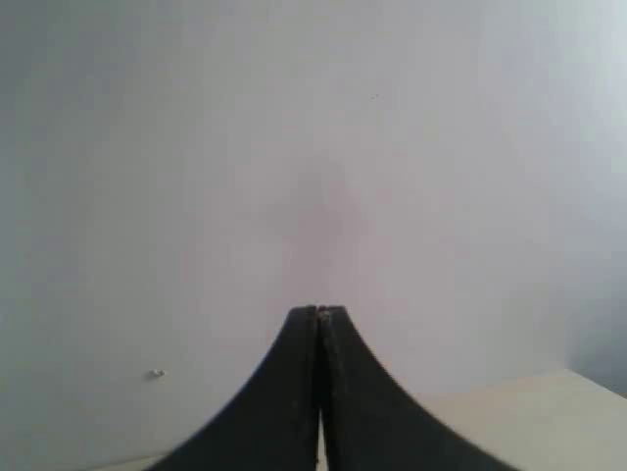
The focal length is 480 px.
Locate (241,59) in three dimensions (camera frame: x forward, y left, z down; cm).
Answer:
(56.3, 8.2, -17.9)

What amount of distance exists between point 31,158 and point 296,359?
52.3 cm

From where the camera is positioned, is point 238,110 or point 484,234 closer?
point 238,110

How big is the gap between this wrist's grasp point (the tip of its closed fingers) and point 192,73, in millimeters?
490

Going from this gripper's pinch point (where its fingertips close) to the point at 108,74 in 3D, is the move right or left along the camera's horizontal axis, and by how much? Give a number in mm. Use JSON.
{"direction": "left", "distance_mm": 218}

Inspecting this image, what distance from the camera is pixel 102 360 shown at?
61.3cm

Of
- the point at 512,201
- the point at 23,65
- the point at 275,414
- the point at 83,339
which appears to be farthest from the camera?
the point at 512,201

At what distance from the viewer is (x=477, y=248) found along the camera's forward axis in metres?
0.791

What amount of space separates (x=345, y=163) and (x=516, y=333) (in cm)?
48.9

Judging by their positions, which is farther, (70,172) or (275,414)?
(70,172)

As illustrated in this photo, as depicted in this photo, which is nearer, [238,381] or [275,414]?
[275,414]

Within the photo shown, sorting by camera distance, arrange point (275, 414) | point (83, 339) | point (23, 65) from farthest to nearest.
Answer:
point (83, 339), point (23, 65), point (275, 414)

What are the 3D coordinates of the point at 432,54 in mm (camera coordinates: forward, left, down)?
(650, -162, -213)

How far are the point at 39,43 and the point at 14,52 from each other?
0.082 feet

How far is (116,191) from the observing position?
1.832 ft

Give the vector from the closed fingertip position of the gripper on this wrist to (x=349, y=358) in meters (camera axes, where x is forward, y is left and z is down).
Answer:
(-0.030, -0.005, -0.005)

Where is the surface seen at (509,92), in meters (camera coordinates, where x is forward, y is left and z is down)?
(0.714, -0.291, -0.177)

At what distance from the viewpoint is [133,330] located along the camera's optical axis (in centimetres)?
61.9

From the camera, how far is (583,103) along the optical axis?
769 millimetres

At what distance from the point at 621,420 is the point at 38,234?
91.2 cm

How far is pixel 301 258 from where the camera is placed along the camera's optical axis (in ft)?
2.236

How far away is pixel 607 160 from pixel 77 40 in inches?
32.08

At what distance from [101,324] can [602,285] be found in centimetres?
87.4

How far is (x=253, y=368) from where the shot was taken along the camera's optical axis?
0.710 meters

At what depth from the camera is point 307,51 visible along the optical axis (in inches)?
23.07

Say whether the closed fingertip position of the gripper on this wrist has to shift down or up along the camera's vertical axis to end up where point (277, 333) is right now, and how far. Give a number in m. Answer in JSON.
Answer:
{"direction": "down", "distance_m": 0.142}

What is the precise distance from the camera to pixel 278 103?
59.5 cm
